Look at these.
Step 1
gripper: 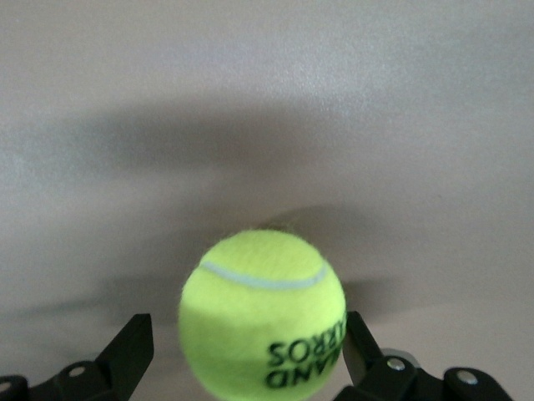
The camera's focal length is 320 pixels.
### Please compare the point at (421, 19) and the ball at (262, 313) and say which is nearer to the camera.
ball at (262, 313)

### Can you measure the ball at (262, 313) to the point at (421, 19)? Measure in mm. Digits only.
131

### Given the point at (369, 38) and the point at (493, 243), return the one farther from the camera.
point at (493, 243)

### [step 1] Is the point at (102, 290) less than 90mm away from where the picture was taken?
No

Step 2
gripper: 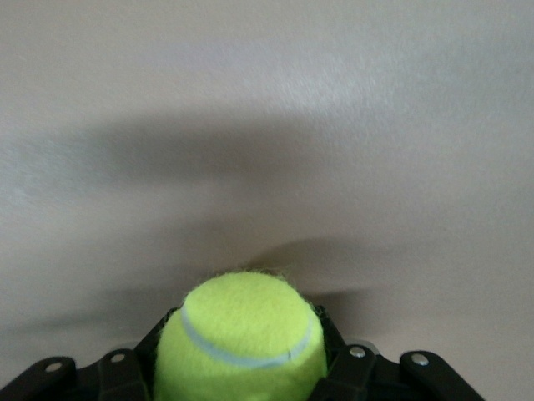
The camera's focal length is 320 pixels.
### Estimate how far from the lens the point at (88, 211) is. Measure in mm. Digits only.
146

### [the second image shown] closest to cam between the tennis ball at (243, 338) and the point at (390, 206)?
tennis ball at (243, 338)

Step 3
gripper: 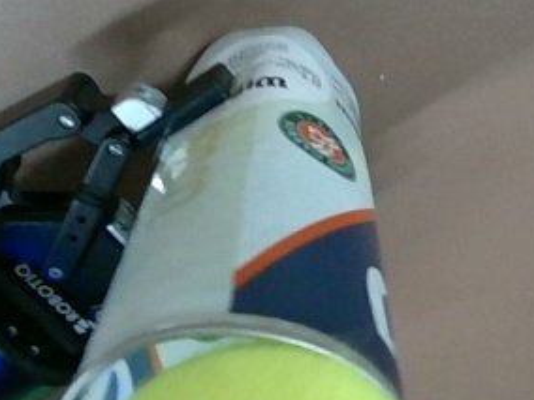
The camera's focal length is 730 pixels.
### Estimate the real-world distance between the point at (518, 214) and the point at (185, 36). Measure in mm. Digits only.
185

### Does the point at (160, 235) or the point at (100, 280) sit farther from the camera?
point at (100, 280)

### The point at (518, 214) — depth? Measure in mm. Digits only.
360

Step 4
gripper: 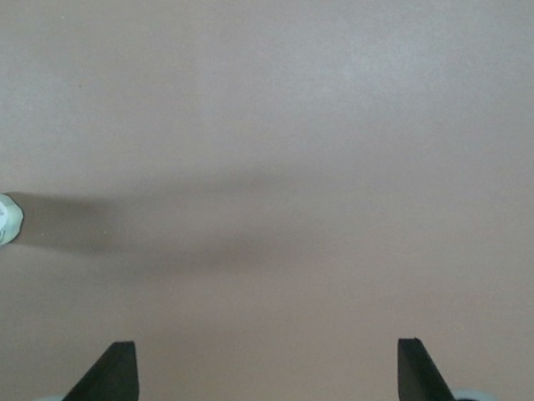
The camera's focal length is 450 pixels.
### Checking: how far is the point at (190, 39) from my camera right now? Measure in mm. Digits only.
584

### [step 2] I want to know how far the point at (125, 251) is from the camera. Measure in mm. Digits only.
149

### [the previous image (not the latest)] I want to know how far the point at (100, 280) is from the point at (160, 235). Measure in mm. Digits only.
109

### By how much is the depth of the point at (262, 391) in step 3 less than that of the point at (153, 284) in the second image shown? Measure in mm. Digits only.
26

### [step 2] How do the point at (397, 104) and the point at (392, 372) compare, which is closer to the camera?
point at (392, 372)

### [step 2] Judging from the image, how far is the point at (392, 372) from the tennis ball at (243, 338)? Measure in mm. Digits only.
49

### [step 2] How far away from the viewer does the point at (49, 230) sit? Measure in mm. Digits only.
148

